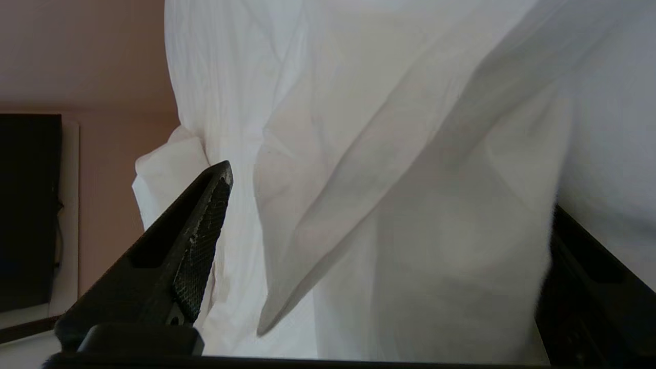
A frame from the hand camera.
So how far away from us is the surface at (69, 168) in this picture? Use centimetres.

173.0 centimetres

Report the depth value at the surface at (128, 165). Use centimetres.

185.4 centimetres

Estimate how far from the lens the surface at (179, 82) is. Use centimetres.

99.3 centimetres

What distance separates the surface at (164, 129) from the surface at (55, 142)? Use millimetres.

559 millimetres

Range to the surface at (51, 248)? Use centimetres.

144.3 centimetres

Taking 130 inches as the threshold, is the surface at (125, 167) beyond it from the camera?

no

